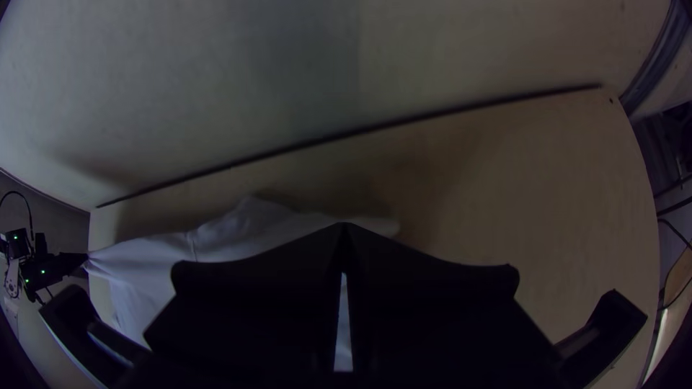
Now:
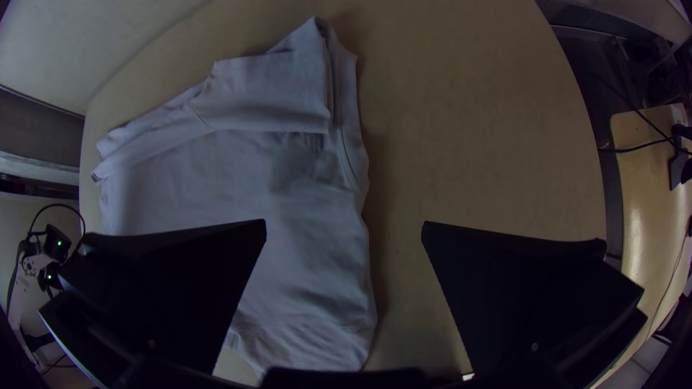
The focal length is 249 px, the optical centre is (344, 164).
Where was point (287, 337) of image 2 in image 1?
out of view
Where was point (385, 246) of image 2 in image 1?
out of view
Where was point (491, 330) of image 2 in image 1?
on the gripper
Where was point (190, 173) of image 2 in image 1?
out of view
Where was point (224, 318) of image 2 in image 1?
on the gripper
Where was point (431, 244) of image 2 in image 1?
on the gripper
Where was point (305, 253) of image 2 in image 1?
out of view
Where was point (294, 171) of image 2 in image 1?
out of view
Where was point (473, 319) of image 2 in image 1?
on the gripper
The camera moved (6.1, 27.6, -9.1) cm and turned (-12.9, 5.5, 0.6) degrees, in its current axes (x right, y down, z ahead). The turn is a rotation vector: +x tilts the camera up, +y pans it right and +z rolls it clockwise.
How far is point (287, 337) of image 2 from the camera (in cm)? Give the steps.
In image 1: out of view, so can't triangulate
Depth ≈ 24.4 cm
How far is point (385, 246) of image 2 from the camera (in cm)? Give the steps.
In image 1: out of view, so can't triangulate
Depth ≈ 23.9 cm
